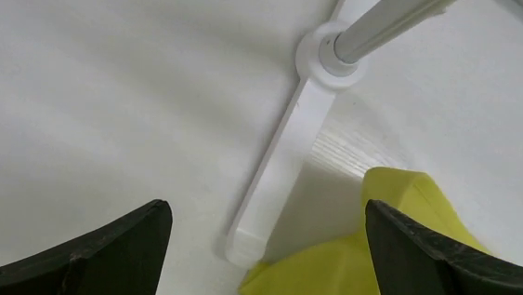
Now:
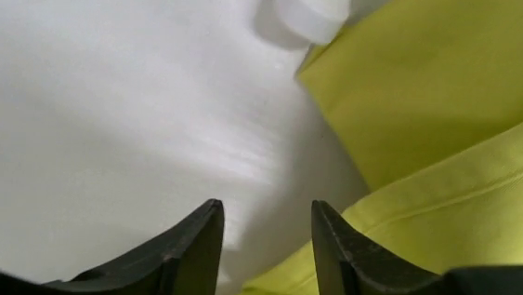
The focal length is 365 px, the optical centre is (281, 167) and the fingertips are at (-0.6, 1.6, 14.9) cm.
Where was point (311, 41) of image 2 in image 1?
[246, 268]
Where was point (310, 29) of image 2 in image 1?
[243, 263]
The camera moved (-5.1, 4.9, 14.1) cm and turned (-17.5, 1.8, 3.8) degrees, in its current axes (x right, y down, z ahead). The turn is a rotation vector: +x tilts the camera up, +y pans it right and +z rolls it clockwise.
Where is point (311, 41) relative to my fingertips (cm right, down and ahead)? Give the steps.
Match in image 1: (246, 268)
Lens distortion: small
With the camera's turn undone = (246, 268) rotated by (17.5, -1.8, -3.8) degrees = (239, 157)
Disparity in y = 157 - 41 = 116 px
Pixels from centre = 157 - 167 = -10 px
Depth = (focal length * move down - pixels from centre * move ahead) / disparity = (365 * 4.9 - (-10) * 14.1) / 116 = (1788.5 - (-141)) / 116 = 1929.5 / 116 = 16.6 cm
Right of the camera = (x - centre x) * depth / focal length = (311 - 281) * 16.6 / 365 = 1.4 cm
Down from the camera = (y - centre y) * depth / focal length = (41 - 167) * 16.6 / 365 = -5.7 cm
From the fingertips = (right, down, depth) - fingertips = (1.4, -5.7, 16.6) - (-0.6, 1.6, 14.9) = (2.0, -7.3, 1.7) cm
Would closing now pinch that exact spot? no
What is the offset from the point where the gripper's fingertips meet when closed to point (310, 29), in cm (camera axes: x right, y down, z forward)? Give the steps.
Match in image 1: (243, 263)
Lens distortion: small
With the camera's turn undone = (243, 263) rotated by (17.5, -1.8, -3.8) degrees = (235, 152)
Disparity in y = 152 - 29 = 123 px
Pixels from centre = 152 - 167 = -15 px
Depth = (focal length * move down - pixels from centre * move ahead) / disparity = (365 * 4.9 - (-15) * 14.1) / 123 = (1788.5 - (-211.5)) / 123 = 2000 / 123 = 16.3 cm
Right of the camera = (x - centre x) * depth / focal length = (310 - 281) * 16.3 / 365 = 1.3 cm
Down from the camera = (y - centre y) * depth / focal length = (29 - 167) * 16.3 / 365 = -6.2 cm
From the fingertips = (right, down, depth) - fingertips = (1.3, -6.2, 16.3) - (-0.6, 1.6, 14.9) = (1.9, -7.8, 1.4) cm
Would closing now pinch that exact spot? no
